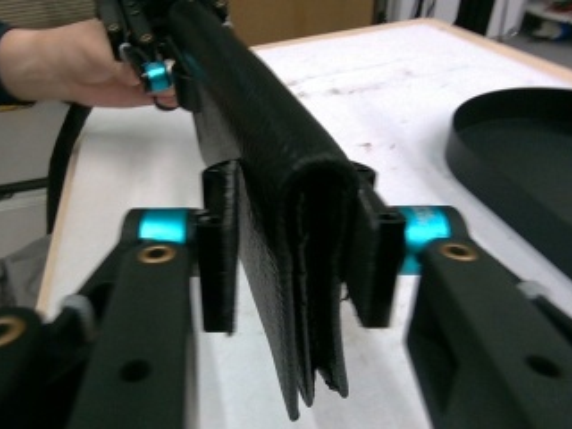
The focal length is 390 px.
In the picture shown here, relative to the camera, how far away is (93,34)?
0.277 m

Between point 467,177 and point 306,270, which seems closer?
point 306,270

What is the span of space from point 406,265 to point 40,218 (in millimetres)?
1670

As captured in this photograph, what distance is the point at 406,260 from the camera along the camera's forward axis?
0.285 ft

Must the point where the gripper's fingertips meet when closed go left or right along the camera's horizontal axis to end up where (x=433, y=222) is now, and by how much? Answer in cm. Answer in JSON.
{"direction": "right", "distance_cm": 3.3}

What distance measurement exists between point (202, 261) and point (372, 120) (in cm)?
33.3

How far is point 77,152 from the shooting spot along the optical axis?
36.6 cm

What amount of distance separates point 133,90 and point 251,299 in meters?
0.218

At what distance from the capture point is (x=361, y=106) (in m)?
0.410

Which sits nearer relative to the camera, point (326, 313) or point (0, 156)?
point (326, 313)

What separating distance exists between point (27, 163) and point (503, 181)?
2032 millimetres

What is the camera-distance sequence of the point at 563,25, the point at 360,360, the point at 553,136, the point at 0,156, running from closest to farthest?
the point at 360,360
the point at 553,136
the point at 0,156
the point at 563,25

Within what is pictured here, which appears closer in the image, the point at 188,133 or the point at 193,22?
the point at 193,22

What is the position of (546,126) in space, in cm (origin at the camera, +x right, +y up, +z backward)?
(22.5, 7.7, -35.6)

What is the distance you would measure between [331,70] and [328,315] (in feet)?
1.456

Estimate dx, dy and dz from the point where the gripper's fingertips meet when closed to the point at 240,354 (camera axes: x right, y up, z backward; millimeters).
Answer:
(-23, -65, -85)

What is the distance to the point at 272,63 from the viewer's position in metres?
0.519

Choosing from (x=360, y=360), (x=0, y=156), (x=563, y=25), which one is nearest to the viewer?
(x=360, y=360)

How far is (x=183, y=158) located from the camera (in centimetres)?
34.6

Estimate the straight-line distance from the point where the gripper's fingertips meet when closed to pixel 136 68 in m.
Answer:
0.162

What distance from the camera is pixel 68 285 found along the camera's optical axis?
236 mm

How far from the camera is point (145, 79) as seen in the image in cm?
20.7

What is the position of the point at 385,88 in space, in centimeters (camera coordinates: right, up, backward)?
(10.9, 14.0, -44.1)

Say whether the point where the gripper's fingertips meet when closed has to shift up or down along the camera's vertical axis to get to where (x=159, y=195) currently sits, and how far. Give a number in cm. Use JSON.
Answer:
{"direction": "up", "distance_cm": 2.1}

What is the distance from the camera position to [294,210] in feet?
0.283

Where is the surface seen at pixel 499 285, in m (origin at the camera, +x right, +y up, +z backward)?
(0.036, -0.012, -0.068)

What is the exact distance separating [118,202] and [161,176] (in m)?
0.044
